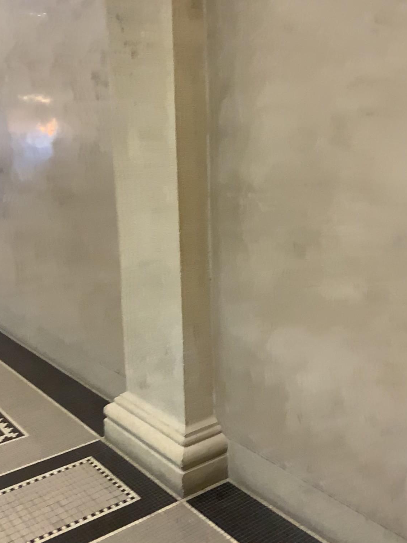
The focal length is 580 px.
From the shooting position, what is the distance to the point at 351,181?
1981 millimetres

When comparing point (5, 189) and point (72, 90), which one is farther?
point (5, 189)

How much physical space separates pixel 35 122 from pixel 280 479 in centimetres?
283

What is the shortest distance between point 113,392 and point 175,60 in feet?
6.82

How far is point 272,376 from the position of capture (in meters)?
2.44

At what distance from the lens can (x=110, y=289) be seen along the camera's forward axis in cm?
344

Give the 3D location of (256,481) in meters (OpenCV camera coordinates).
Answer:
(0.24, 0.95, 2.62)

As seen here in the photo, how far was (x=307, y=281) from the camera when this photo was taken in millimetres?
2207

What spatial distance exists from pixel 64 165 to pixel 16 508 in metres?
2.06

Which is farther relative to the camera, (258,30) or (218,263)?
(218,263)

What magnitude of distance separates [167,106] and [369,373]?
1342 mm

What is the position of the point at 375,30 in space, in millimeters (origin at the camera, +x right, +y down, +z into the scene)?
(539, -756, 1823)

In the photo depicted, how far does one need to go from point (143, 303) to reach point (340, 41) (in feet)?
4.95

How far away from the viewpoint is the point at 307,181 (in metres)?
2.13

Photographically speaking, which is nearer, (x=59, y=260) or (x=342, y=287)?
(x=342, y=287)

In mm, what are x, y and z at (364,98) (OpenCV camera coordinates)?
(523, -564, 1888)

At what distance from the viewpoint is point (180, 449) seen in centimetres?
266

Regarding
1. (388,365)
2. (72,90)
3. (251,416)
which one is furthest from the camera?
(72,90)

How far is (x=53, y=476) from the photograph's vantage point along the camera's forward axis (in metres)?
2.81

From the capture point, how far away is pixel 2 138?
4449 mm

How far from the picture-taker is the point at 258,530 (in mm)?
2395

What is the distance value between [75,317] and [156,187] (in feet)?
5.22

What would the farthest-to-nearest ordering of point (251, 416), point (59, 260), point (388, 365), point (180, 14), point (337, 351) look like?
1. point (59, 260)
2. point (251, 416)
3. point (180, 14)
4. point (337, 351)
5. point (388, 365)
